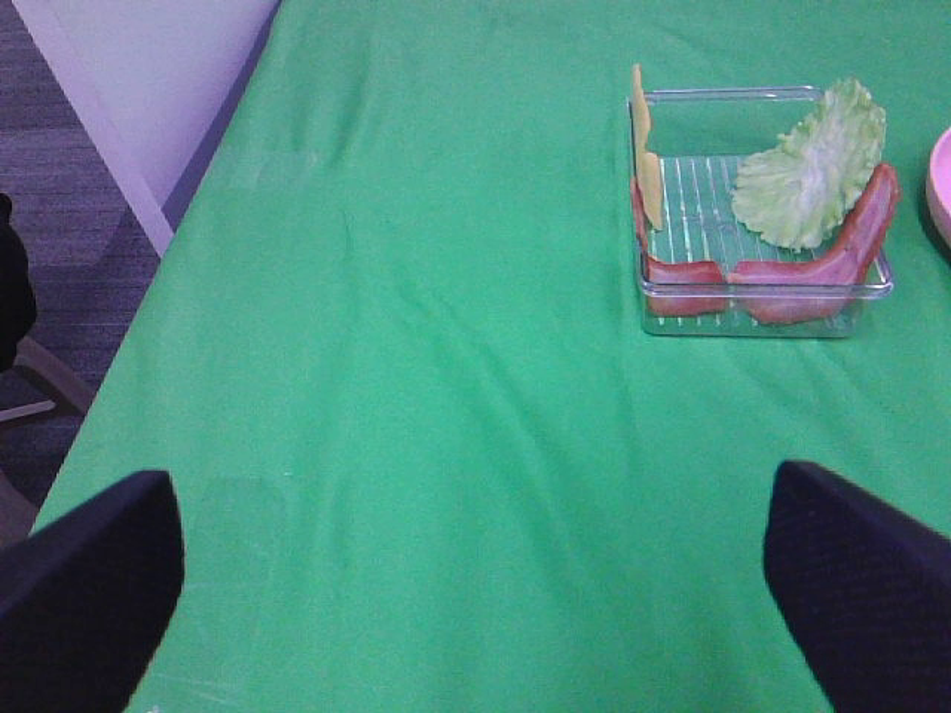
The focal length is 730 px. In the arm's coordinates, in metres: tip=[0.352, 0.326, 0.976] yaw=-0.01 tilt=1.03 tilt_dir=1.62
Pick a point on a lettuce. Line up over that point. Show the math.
Lettuce: pixel (797, 189)
Spot straight below the gripper: below the picture
Error right in the picture: about 0.196 m
Error up in the picture: about 0.318 m
Picture right, in the arm's axes = (cos(yaw), sin(yaw)) = (cos(-0.01), sin(-0.01)) = (1.000, -0.010)
Picture up, in the arm's axes = (-sin(yaw), cos(yaw)) = (0.010, 1.000)
Move = error right * picture right + error up * picture up = 0.196 * (1.000, -0.010) + 0.318 * (0.010, 1.000) = (0.199, 0.316) m
Target = tip + move = (0.352, 0.326) + (0.199, 0.316) = (0.551, 0.642) m
Distance to move = sqrt(0.199^2 + 0.316^2) = 0.373 m
Already lined up (within 0.02 m)? 0.373 >= 0.02, so no
